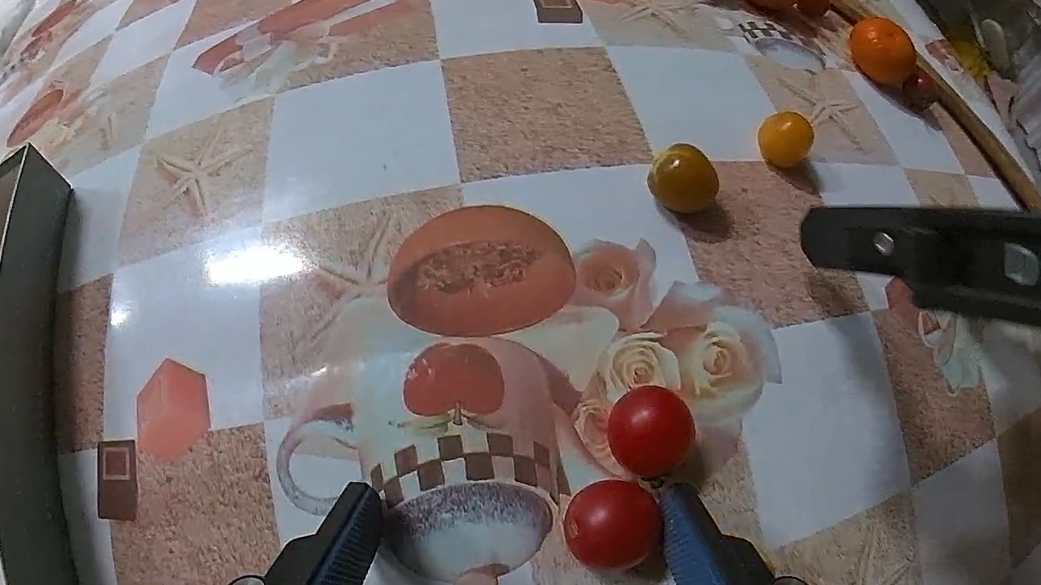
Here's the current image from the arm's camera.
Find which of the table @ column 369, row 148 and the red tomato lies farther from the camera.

The table, by depth.

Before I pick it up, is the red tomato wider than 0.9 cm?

yes

